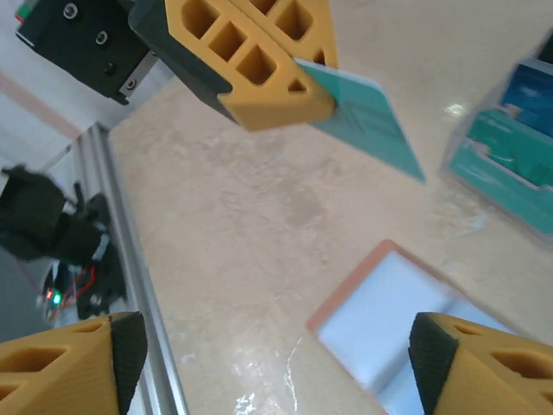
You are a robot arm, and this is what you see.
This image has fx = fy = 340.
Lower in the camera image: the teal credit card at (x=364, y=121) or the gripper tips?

the gripper tips

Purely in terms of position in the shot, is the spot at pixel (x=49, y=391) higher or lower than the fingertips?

lower

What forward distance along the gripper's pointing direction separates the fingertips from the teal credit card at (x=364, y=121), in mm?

48 mm

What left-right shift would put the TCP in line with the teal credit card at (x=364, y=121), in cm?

2.9 cm to the right

